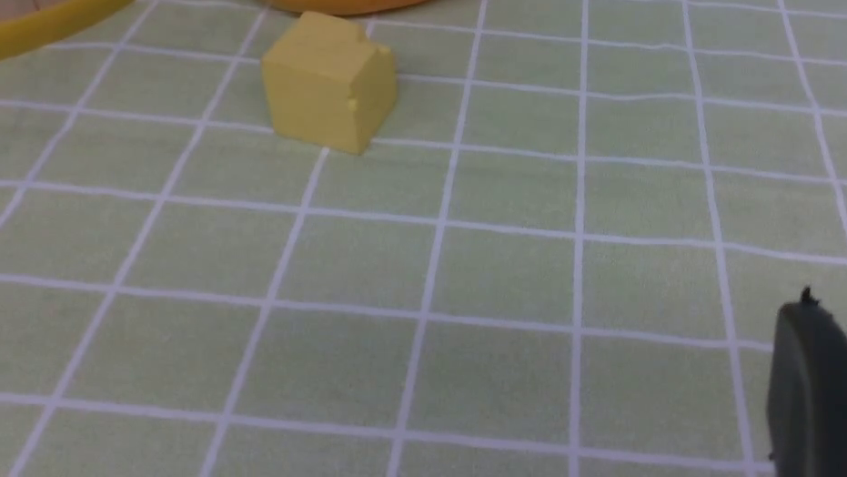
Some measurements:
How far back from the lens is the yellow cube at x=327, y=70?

29.0 centimetres

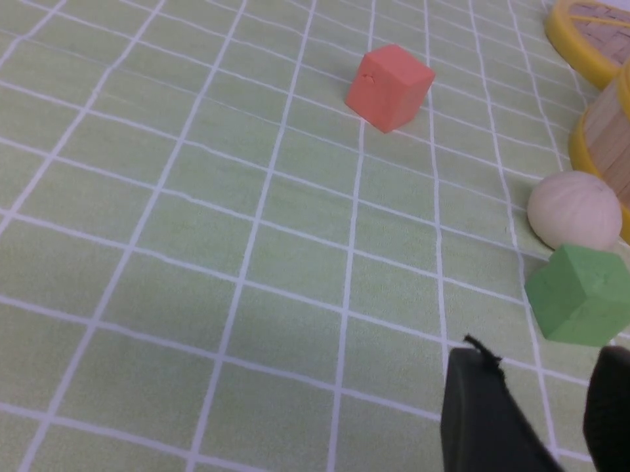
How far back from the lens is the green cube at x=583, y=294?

26.9 centimetres

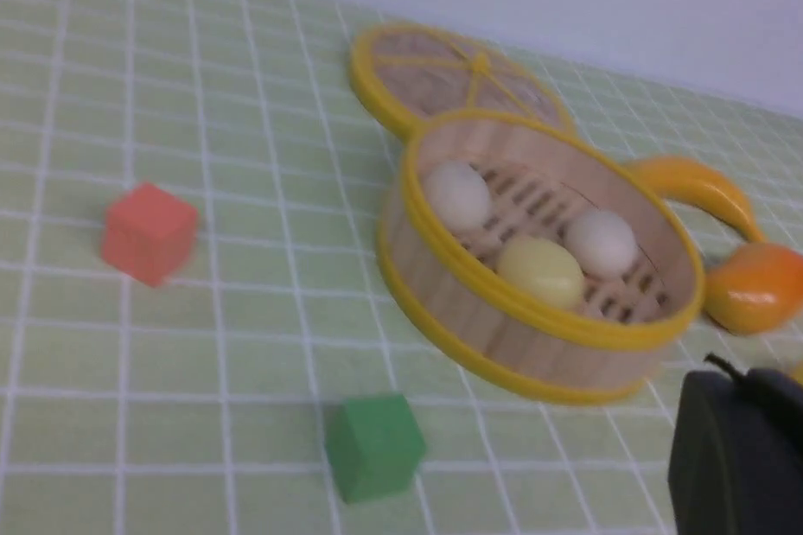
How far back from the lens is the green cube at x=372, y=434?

37.1 centimetres

